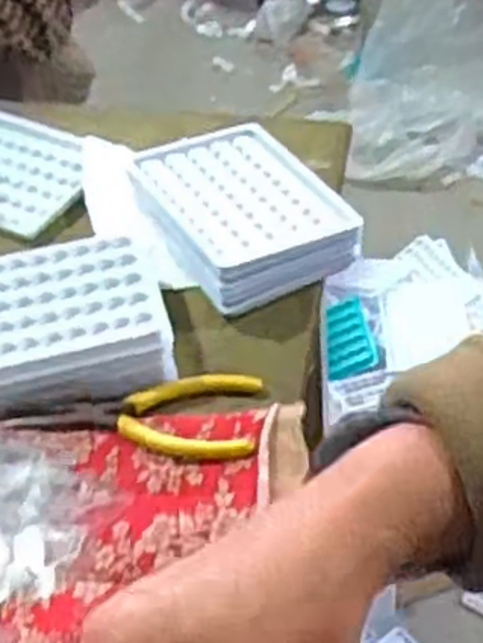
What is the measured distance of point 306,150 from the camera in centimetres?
66.3

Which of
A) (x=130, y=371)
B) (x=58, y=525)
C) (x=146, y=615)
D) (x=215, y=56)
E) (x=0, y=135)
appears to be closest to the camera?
(x=146, y=615)

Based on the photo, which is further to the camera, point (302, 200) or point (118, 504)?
point (302, 200)

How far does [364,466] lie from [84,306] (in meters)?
0.25

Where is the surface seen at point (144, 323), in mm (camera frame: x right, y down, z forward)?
(-49, 2, 501)

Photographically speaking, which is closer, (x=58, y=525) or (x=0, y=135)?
(x=58, y=525)

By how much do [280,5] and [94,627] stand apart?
219.7 centimetres

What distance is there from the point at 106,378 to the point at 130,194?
0.423 ft

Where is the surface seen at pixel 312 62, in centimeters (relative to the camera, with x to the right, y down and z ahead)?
(16.3, -56.1, 218.5)

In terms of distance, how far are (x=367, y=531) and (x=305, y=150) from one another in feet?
1.39

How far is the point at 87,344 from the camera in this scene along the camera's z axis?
0.49 metres

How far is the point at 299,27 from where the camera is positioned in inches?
90.74

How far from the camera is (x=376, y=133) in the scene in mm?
1808

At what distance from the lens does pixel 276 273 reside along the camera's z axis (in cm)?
54.1

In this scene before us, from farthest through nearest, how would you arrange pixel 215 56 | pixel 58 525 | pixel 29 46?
pixel 215 56 → pixel 29 46 → pixel 58 525

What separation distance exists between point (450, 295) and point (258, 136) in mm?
517

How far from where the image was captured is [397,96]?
6.405 ft

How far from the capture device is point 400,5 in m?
1.92

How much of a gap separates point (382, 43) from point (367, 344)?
112.1 centimetres

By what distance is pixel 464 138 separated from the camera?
73.26 inches

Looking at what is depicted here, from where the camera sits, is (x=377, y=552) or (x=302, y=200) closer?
(x=377, y=552)

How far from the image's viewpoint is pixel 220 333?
54.0 cm

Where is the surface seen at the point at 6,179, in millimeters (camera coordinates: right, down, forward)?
(-147, -88, 647)
